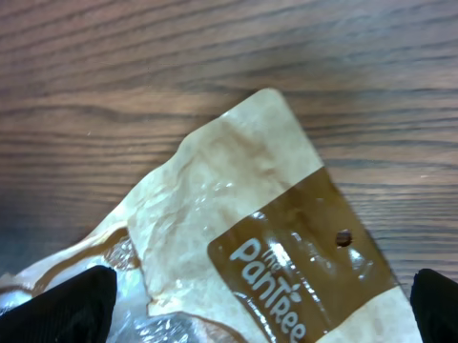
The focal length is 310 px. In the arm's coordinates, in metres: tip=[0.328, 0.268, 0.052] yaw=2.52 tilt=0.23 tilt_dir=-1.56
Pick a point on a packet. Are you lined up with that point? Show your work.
Packet: at (262, 266)
Spot straight below the gripper: (281, 216)
Offset right in the picture ≈ -0.009 m
Offset up in the picture ≈ -0.025 m
Picture right, in the arm's axes = (cos(yaw), sin(yaw)) = (cos(2.52), sin(2.52)) = (-0.813, 0.582)
Picture up, in the arm's axes = (-sin(yaw), cos(yaw)) = (-0.582, -0.813)
Move = offset right × picture right + offset up × picture up = -0.009 × (-0.813, 0.582) + (-0.025) × (-0.582, -0.813) = (0.022, 0.015) m
Target = tip + move = (0.328, 0.268) + (0.022, 0.015) = (0.350, 0.283) m
Distance to move = √(0.022² + 0.015²) = 0.027 m
Lined up (within 0.02 m)? 0.027 ≥ 0.02, so no
